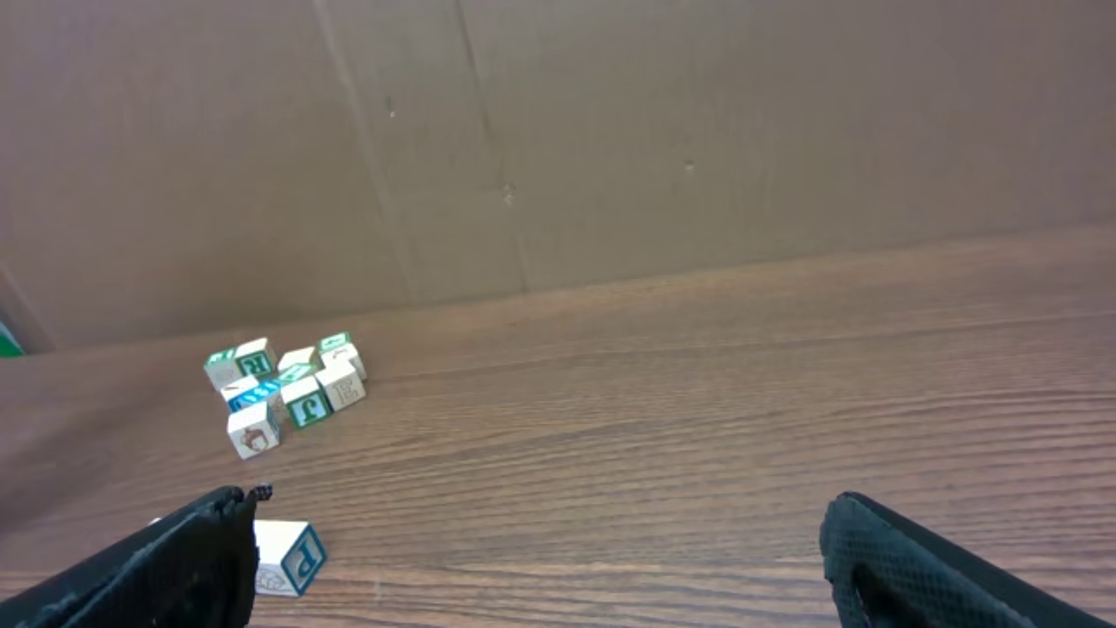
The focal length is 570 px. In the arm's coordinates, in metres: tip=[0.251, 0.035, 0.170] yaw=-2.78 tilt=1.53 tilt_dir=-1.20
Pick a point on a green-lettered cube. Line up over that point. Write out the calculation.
Green-lettered cube: pixel (304, 395)
Where the gripper would land: below the image
Offset right in the image ≈ -0.251 m
Offset up in the image ≈ 0.325 m
Image right, in the arm's axes = (cos(yaw), sin(yaw)) = (cos(-2.78), sin(-2.78)) = (-0.935, -0.354)
Image up, in the arm's axes = (-sin(yaw), cos(yaw)) = (0.354, -0.935)
Move = offset right · image right + offset up · image up = -0.251 · (-0.935, -0.354) + 0.325 · (0.354, -0.935) = (0.350, -0.215) m
Goal = tip + move = (0.251, 0.035) + (0.350, -0.215) = (0.601, -0.180) m
Distance to move = √(0.350² + (-0.215)²) = 0.411 m
Lined up before the move (within 0.02 m)? 0.411 ≥ 0.02, so no
